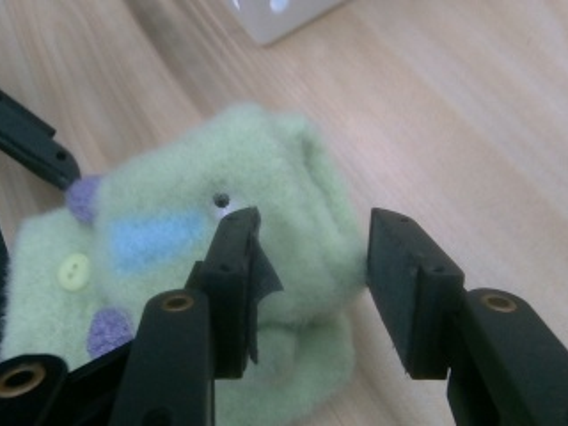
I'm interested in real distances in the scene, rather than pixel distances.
spatial distance the spot at pixel column 199, row 181 to the spot at pixel column 465, row 380: 7 cm
estimated depth of the spot at pixel column 55, row 25: 21 cm
direct distance the spot at pixel column 441, row 325–the spot at pixel column 55, row 25: 24 cm
the spot at pixel column 558, row 105 depth: 15 cm
